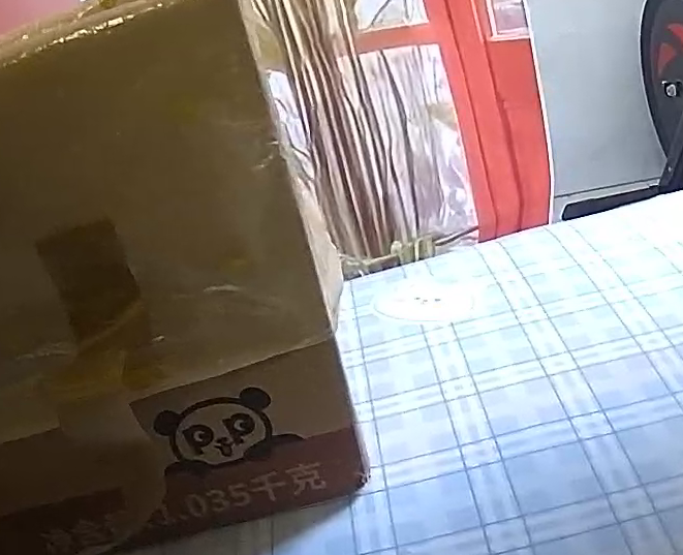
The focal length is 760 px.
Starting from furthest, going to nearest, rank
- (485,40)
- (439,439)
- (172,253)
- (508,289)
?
(485,40) > (508,289) > (439,439) > (172,253)

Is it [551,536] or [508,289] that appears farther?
[508,289]

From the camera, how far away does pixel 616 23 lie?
62.50 inches

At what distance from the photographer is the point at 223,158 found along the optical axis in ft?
0.839

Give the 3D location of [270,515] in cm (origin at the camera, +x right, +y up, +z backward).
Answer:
(-3.1, -10.3, -32.4)

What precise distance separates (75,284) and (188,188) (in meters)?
0.054

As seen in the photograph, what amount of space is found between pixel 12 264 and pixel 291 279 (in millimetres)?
101

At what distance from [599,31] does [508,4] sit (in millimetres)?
1029

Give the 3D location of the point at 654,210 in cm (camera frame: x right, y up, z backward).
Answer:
(21.7, 5.3, -50.9)

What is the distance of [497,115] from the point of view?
732 mm

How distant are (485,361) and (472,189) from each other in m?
0.373

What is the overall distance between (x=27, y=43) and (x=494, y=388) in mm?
260

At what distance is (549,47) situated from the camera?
1.616 meters

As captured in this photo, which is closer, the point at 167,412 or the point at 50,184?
the point at 50,184

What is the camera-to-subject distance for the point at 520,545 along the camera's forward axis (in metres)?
0.278

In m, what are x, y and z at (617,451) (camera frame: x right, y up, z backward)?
(0.119, -0.071, -0.311)

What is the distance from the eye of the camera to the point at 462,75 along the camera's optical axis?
0.703 m

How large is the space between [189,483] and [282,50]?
0.436 m

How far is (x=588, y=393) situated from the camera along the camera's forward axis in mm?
349

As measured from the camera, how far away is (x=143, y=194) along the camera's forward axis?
25.6 centimetres

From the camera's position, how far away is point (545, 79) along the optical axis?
1645 mm

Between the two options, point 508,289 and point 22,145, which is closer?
point 22,145

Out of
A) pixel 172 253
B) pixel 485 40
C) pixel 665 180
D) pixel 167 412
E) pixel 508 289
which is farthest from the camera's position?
pixel 665 180
